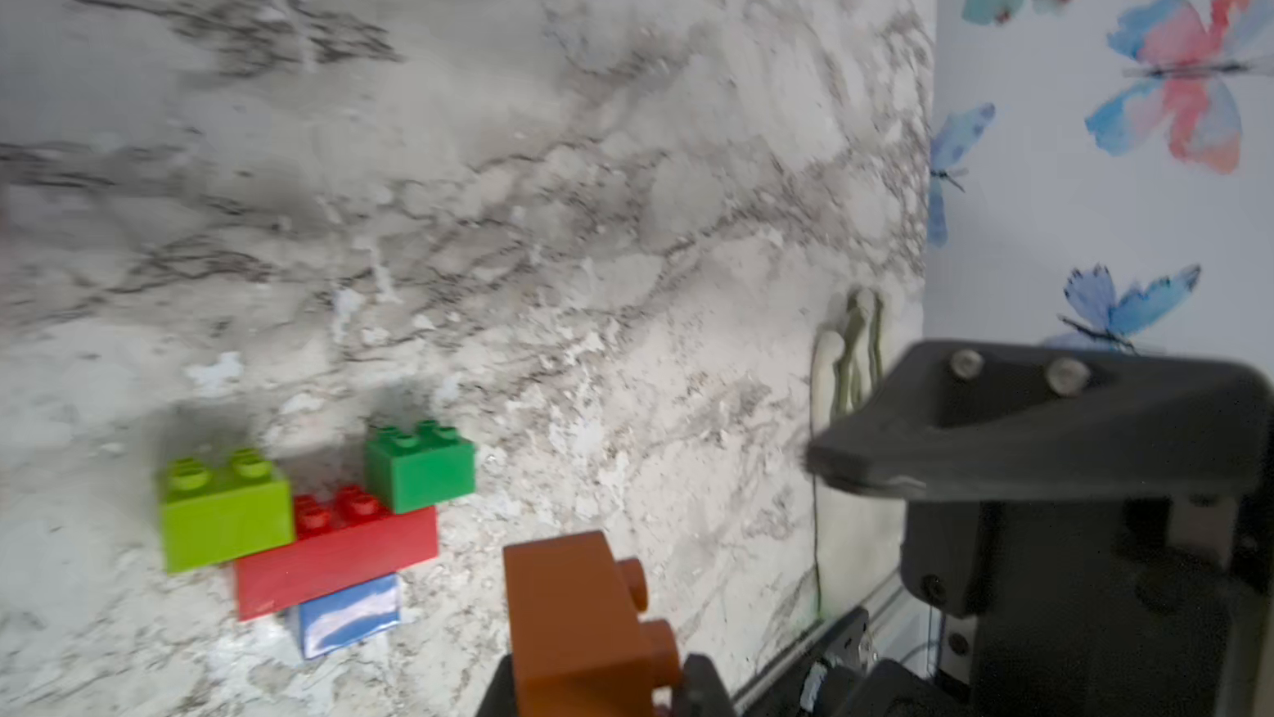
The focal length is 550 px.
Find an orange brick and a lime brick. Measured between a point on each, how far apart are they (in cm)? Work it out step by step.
Orange brick: at (566, 612), depth ≈ 8.4 cm
Lime brick: at (224, 516), depth ≈ 16.0 cm
Gap in the image plane ≈ 10.3 cm
Depth gap = 16.0 − 8.4 = 7.6 cm
Total distance = √(gap in the image plane² + depth gap²) = √(10.3² + 7.6²) = 12.8 cm
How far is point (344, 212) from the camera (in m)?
0.20
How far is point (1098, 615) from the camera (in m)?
0.11
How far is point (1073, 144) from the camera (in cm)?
54.7
